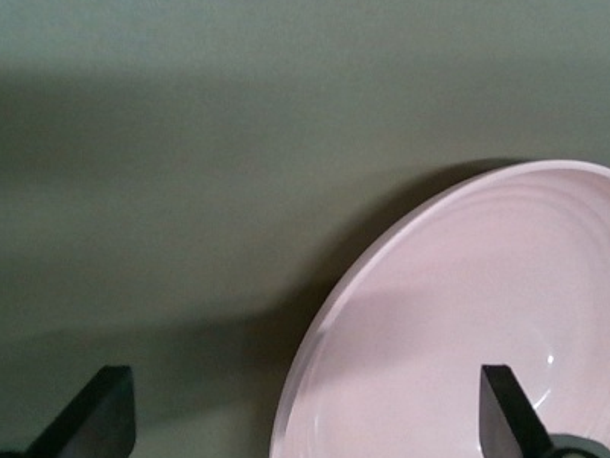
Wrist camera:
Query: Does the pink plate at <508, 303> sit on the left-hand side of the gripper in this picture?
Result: No.
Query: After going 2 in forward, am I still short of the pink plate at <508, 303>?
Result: Yes.
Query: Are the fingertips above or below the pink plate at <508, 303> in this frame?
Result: Below.
